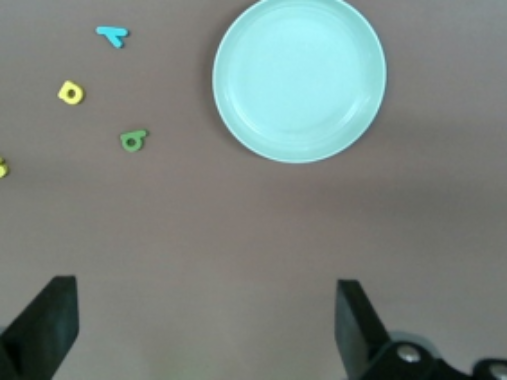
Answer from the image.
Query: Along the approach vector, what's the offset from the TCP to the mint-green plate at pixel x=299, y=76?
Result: 37.2 cm
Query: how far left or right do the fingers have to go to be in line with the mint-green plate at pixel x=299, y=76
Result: 8.6 cm right
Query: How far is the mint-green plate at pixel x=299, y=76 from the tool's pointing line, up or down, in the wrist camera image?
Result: 8.0 cm up
